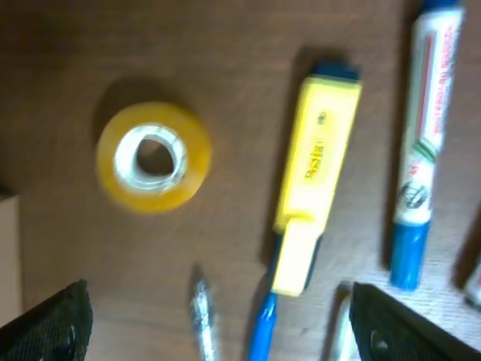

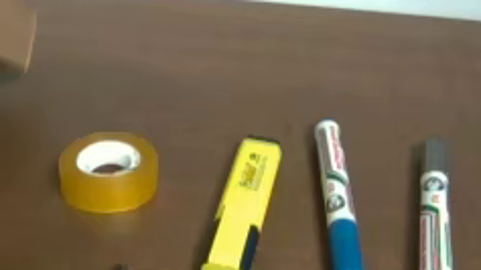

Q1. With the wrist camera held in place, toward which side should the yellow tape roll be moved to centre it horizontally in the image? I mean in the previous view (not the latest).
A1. Right.

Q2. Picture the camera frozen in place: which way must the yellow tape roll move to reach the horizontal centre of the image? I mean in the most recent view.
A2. Right.

